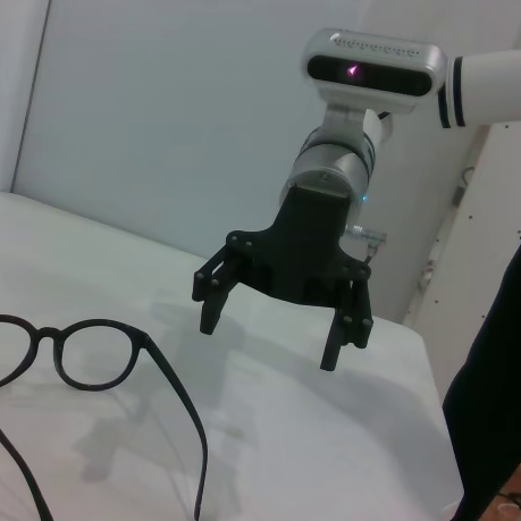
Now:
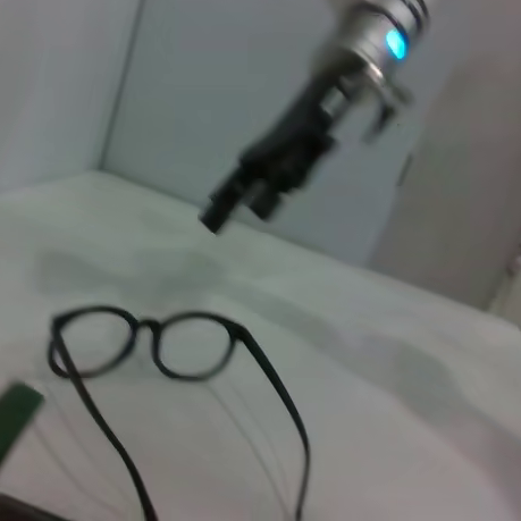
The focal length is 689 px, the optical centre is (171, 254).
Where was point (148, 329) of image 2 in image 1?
[49, 339]
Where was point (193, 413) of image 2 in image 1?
[96, 421]
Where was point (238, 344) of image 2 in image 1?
[141, 351]
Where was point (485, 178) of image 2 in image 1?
[390, 198]
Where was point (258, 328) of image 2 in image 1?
[166, 339]
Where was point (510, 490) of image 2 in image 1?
[402, 480]
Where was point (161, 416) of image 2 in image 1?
[63, 424]
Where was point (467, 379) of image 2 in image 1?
[366, 380]
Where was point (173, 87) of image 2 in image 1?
[82, 110]
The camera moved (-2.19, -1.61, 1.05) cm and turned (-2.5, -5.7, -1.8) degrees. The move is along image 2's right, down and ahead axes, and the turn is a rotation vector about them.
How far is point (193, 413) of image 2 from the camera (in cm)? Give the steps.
In image 1: (96, 421)
Lens distortion: small
Corrected for the turn = (96, 421) rotated by (2.5, 5.7, 1.8) degrees = (161, 387)
Disparity in x = 161 − 193 = -32 px
Pixels from centre = 161 − 171 = -10 px
Depth = (focal length × move right − pixels from centre × move ahead) ÷ disparity = (689 × (-2.19) − (-10) × 1.05) ÷ (-32) = (-1508.91 − (-10.5)) ÷ (-32) = -1498.41 ÷ (-32) = 46.8 cm
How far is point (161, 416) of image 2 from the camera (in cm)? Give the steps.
In image 1: (63, 424)
Lens distortion: small
Corrected for the turn = (63, 424) rotated by (2.5, 5.7, 1.8) degrees = (128, 388)
Disparity in x = 128 − 161 = -33 px
Pixels from centre = 128 − 171 = -43 px
Depth = (focal length × move right − pixels from centre × move ahead) ÷ disparity = (689 × (-2.19) − (-43) × 1.05) ÷ (-33) = (-1508.91 − (-45.15)) ÷ (-33) = -1463.76 ÷ (-33) = 44.4 cm
